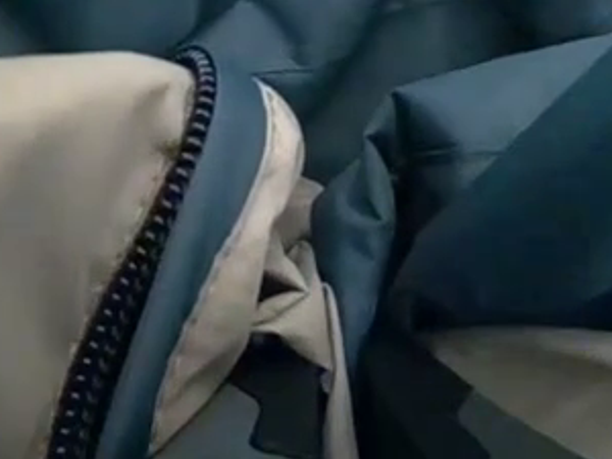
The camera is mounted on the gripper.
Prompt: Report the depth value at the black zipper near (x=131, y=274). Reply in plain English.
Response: I'd estimate 82 millimeters.

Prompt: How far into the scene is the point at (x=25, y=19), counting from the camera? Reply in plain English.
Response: It's about 103 millimeters away.

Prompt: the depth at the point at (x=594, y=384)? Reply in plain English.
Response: Roughly 104 millimeters.

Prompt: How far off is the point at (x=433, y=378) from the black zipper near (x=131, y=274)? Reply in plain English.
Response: approx 39 millimeters

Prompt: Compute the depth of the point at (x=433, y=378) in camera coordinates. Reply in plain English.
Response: About 78 millimeters from the camera.

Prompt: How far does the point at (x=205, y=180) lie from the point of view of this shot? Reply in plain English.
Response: The camera is 86 millimeters from the point at (x=205, y=180).

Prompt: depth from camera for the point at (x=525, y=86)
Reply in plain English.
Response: That's 111 millimeters.

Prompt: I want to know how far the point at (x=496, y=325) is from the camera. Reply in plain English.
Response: About 107 millimeters from the camera.

